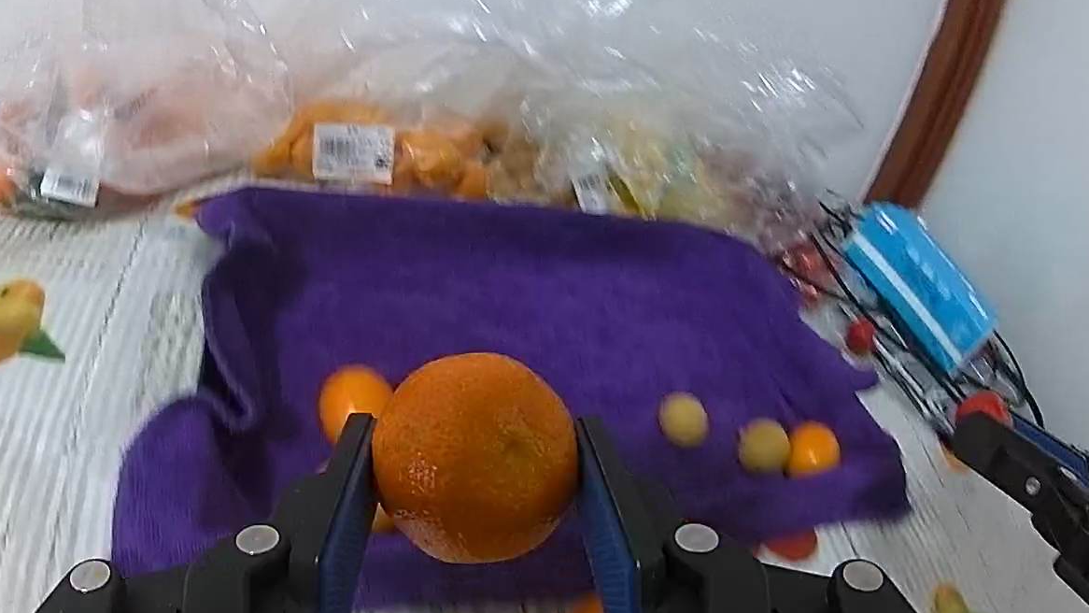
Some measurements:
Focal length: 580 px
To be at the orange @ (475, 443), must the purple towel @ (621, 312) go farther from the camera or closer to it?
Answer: closer
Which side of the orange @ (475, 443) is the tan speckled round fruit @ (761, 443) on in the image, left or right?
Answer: right
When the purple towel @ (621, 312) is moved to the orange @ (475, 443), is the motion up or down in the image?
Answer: down
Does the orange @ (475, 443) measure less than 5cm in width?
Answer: yes
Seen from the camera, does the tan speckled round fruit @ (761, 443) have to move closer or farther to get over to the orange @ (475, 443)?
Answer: closer
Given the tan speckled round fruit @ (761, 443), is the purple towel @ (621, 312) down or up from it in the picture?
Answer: up
